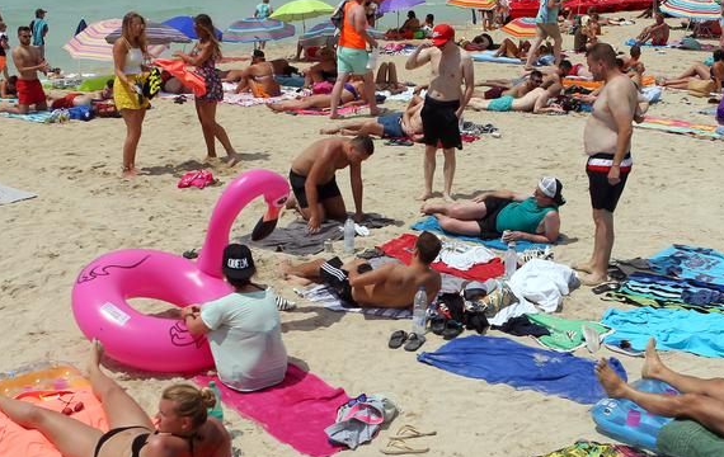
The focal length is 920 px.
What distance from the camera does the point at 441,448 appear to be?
4965 mm

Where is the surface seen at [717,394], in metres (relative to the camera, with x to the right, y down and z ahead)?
(1.89, 0.88, 4.84)

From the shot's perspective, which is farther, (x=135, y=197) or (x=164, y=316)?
(x=135, y=197)

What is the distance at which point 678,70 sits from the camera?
17.9 metres

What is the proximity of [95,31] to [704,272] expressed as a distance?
33.7 feet

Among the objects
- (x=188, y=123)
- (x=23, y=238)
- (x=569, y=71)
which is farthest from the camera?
(x=569, y=71)

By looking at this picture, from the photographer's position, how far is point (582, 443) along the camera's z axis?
482cm

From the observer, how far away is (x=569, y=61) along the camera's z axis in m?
19.5

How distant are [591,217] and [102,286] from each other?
485 centimetres

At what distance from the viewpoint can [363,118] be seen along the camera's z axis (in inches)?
527

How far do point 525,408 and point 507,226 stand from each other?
3.11 meters

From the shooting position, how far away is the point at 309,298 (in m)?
6.98

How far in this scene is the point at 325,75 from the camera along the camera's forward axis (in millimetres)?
15578

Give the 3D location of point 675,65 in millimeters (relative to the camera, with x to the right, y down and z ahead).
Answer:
(6260, -3254, 18440)

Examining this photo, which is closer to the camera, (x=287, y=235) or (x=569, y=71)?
(x=287, y=235)

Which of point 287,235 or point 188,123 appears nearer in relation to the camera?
point 287,235

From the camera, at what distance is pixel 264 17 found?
19886 mm

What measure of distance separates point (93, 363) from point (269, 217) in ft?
8.40

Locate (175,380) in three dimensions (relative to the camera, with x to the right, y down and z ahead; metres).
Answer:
(-1.19, 0.97, 5.87)

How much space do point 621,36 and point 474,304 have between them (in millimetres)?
18656

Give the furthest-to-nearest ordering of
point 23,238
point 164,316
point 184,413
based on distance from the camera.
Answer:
1. point 23,238
2. point 164,316
3. point 184,413

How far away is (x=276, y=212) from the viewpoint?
7.65m

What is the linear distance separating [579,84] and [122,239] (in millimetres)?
9338
